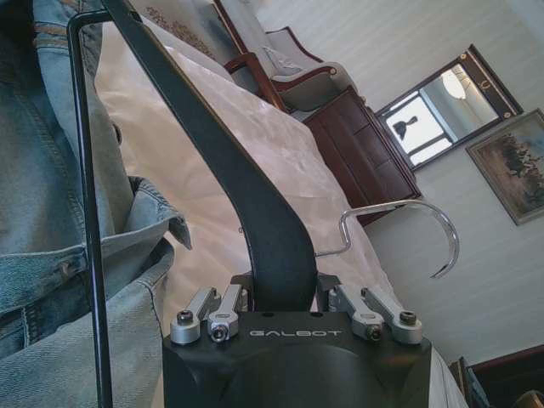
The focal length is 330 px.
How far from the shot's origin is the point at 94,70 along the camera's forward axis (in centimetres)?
42.8

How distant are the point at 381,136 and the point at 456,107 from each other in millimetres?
800

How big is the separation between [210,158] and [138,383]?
0.219 meters

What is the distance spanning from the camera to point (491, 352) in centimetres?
297.7

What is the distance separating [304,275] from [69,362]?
0.202 meters

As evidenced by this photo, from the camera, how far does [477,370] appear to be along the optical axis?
2923 millimetres

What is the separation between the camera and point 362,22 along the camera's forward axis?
133.97 inches

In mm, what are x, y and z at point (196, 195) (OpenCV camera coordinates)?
(-134, -20, 627)

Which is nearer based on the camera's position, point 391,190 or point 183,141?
point 183,141

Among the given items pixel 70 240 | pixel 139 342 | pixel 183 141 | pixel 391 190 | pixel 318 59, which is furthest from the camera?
pixel 318 59

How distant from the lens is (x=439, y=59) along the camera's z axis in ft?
10.154

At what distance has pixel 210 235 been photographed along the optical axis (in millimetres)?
598

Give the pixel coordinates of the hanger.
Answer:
(264, 220)

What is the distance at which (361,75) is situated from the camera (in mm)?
3423

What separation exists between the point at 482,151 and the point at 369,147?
1030mm

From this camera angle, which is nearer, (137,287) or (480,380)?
(137,287)

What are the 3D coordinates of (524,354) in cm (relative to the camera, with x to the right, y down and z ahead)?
(217.0, 124.9, 278.3)

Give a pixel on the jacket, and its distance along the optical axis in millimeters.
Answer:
(51, 212), 362 millimeters

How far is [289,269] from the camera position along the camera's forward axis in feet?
0.626
